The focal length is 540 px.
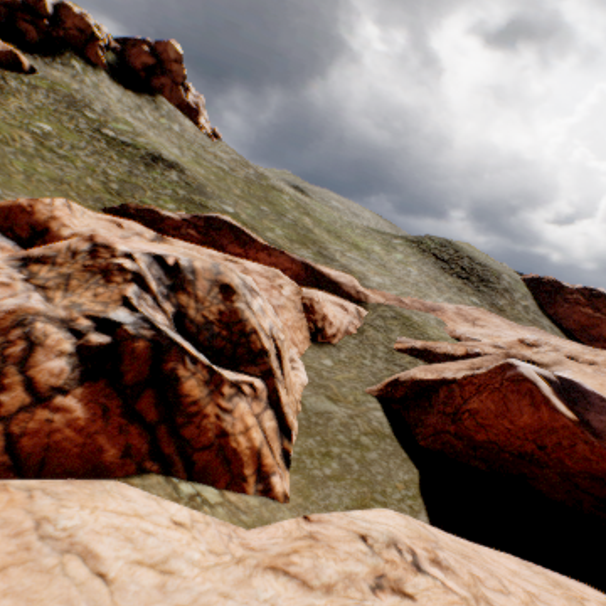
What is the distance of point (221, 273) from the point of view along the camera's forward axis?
66.4 ft

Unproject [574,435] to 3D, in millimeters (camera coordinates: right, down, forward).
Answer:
(11439, 5576, 20752)

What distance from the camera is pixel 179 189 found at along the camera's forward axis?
156 ft

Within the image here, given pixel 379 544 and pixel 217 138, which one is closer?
pixel 379 544

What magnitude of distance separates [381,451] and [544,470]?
760cm

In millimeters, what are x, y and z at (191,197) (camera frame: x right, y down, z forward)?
(-8649, -8343, 46949)

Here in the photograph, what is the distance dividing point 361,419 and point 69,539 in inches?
617

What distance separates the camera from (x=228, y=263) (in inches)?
1213

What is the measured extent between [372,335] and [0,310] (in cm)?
2380

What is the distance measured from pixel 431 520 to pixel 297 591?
9.69m

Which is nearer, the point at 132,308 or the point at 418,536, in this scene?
the point at 418,536

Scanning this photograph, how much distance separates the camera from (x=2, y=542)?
10702 millimetres

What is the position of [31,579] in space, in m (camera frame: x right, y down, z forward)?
(-4.63, 4.87, 9.98)

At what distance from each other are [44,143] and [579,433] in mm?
41479

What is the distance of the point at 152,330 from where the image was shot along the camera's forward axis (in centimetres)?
1606

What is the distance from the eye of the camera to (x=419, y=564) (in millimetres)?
12789

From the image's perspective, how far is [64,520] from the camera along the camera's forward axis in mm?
11506

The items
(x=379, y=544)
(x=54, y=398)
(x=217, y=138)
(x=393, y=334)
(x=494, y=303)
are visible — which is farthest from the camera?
(x=217, y=138)

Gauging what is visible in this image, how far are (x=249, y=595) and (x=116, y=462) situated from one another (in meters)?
5.40

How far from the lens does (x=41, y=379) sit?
1406cm

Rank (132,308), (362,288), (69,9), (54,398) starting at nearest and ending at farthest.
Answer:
(54,398), (132,308), (362,288), (69,9)

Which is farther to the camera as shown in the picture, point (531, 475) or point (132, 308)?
point (531, 475)

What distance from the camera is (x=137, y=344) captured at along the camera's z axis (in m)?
15.6
